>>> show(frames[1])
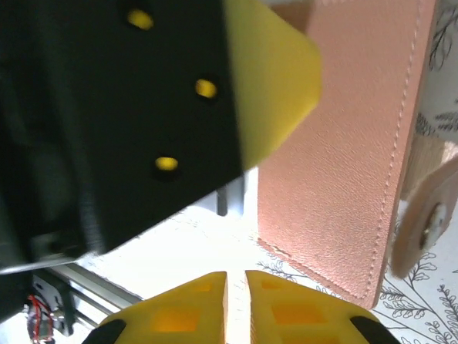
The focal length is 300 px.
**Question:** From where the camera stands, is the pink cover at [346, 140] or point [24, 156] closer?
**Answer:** point [24, 156]

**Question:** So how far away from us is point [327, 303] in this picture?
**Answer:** 68 millimetres

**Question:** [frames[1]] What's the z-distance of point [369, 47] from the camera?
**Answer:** 87 millimetres

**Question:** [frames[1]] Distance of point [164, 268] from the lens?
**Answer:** 221 millimetres

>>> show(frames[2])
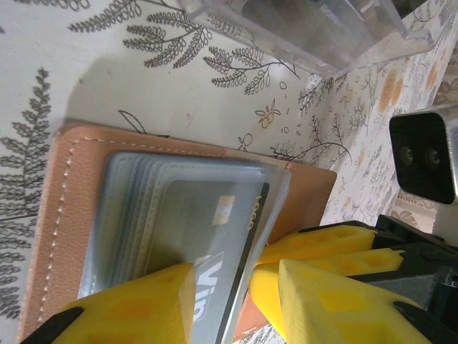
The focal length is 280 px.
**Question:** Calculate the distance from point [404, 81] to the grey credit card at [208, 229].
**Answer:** 301 millimetres

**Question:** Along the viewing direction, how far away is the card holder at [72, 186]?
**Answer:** 66 millimetres

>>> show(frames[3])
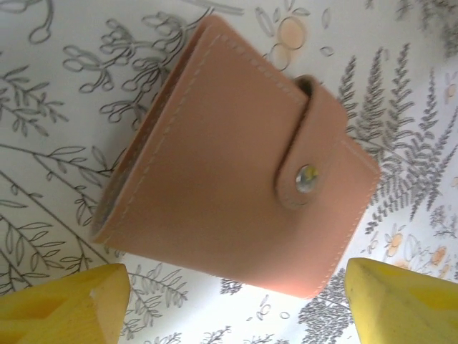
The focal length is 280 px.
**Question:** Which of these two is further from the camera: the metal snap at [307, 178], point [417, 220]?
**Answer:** point [417, 220]

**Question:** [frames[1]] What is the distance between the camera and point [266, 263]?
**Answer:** 168 millimetres

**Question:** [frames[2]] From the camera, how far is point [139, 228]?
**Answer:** 79 millimetres

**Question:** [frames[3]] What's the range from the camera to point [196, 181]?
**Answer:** 83 millimetres

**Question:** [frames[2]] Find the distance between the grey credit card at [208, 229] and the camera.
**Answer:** 98 millimetres

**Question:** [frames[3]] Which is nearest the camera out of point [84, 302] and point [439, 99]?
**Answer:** point [84, 302]

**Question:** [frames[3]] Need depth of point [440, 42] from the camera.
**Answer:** 150 millimetres

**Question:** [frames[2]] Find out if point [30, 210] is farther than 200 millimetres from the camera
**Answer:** no

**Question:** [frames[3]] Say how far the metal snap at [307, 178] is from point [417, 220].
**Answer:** 145 millimetres

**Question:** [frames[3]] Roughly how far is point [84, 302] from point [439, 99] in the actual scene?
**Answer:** 202 millimetres

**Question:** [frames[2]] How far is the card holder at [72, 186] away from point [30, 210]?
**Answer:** 11 millimetres

